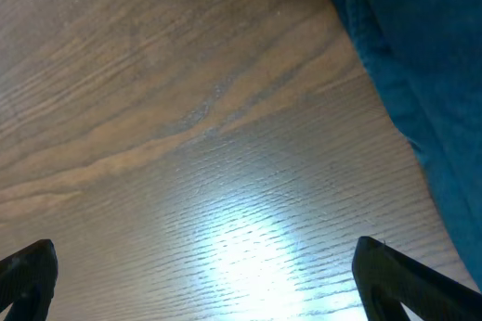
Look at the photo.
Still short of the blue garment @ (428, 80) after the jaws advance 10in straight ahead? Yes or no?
no
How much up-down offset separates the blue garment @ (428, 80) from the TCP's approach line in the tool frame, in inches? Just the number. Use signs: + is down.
-1.4
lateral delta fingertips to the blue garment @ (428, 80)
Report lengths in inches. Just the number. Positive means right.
5.3
